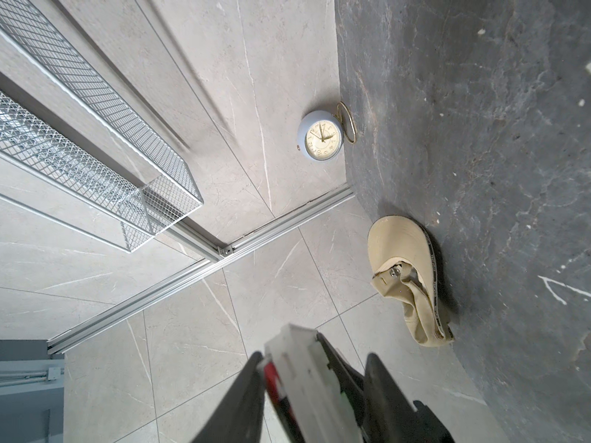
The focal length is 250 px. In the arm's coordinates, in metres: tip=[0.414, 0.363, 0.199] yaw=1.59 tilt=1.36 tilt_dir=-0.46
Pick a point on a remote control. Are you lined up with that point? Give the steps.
Remote control: at (310, 379)
Going straight down, the gripper lands: right of the image
Gap right in the image ≈ -0.008 m
Gap up in the image ≈ 0.026 m
Image right, in the arm's axes = (cos(yaw), sin(yaw)) = (cos(1.59), sin(1.59)) = (-0.019, 1.000)
Image up, in the arm's axes = (-sin(yaw), cos(yaw)) = (-1.000, -0.019)
Move = gap right * image right + gap up * image up = -0.008 * (-0.019, 1.000) + 0.026 * (-1.000, -0.019) = (-0.026, -0.008) m
Goal = tip + move = (0.414, 0.363) + (-0.026, -0.008) = (0.388, 0.355) m
Length of the move = sqrt((-0.026)^2 + (-0.008)^2) = 0.027 m
Lined up (within 0.02 m)? 0.027 >= 0.02, so no
